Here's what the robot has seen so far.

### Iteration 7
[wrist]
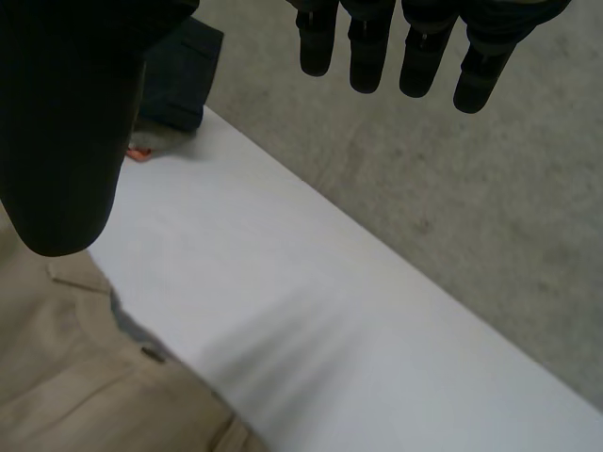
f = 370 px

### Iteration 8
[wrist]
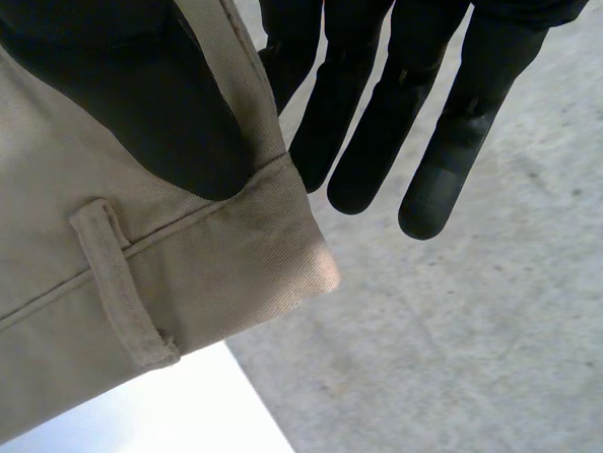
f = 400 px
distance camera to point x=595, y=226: 564 millimetres
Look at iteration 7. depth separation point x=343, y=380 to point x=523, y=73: 150 millimetres
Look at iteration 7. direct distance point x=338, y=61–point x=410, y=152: 214 millimetres
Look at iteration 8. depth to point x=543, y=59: 577 millimetres
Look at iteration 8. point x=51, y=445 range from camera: 371 millimetres
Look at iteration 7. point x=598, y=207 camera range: 525 millimetres
